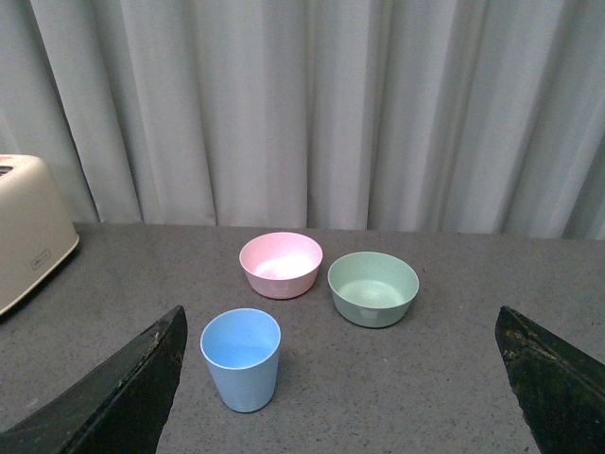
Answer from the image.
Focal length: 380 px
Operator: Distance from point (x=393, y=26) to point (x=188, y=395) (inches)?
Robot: 22.5 inches
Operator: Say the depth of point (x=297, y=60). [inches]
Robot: 22.0 inches
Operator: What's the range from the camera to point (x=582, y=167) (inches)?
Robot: 24.8 inches
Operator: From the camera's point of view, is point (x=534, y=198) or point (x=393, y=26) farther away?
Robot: point (x=534, y=198)
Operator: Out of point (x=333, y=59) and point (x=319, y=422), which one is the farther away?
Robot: point (x=333, y=59)
